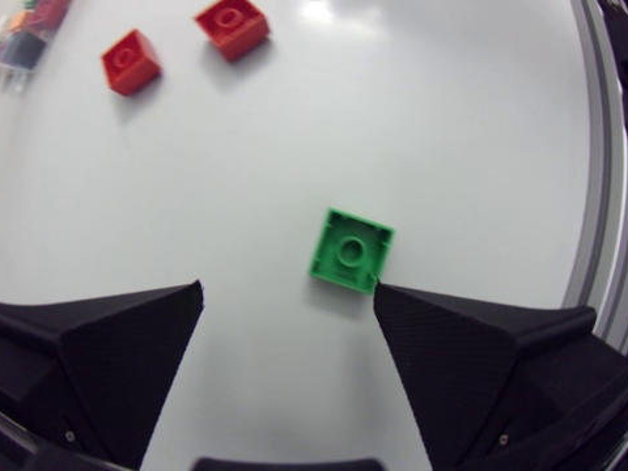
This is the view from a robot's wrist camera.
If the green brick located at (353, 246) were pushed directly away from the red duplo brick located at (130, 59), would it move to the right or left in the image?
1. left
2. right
2
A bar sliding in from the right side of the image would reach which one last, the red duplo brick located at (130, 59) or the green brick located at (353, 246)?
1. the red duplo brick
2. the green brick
1
